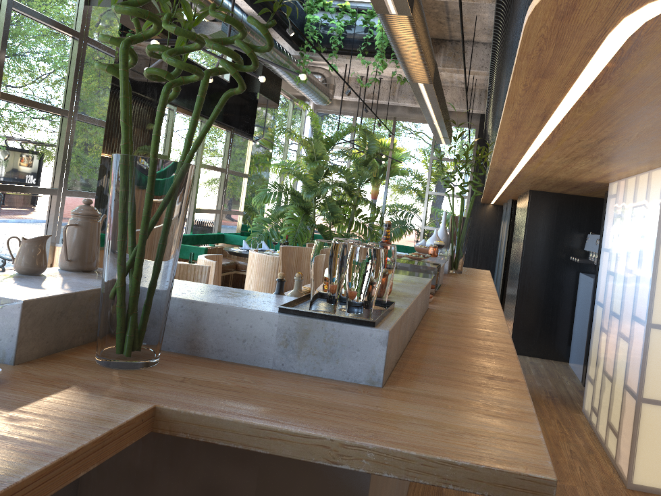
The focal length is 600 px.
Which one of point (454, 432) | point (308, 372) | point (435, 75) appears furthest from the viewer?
point (435, 75)

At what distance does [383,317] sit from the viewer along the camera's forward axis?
1765 mm

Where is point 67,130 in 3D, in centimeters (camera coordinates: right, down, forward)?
(-270, -122, 640)

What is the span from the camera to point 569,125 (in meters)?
2.68

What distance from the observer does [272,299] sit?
6.20 feet

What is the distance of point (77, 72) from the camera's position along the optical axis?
6382 millimetres

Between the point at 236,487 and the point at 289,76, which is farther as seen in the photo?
the point at 289,76

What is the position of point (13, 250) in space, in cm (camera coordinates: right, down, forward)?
(-301, 1, 608)

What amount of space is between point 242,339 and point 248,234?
907 cm

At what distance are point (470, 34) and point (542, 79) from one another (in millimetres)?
7637

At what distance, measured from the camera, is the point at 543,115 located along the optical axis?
8.37 ft

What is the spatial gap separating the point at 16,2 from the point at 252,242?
400cm

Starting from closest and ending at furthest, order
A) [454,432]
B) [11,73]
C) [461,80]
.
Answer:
[454,432], [11,73], [461,80]

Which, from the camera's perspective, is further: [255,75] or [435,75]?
[255,75]

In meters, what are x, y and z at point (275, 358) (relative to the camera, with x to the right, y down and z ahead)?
(-0.15, 0.30, 1.68)

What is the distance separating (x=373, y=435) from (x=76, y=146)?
6.01 m

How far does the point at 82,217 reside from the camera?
2.00 metres

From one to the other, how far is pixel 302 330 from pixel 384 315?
269 millimetres

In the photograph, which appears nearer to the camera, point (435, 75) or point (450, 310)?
point (450, 310)

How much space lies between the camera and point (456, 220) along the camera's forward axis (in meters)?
5.34

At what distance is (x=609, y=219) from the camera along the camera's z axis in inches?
195

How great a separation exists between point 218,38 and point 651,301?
3169 mm

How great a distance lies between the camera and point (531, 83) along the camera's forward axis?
2020 mm
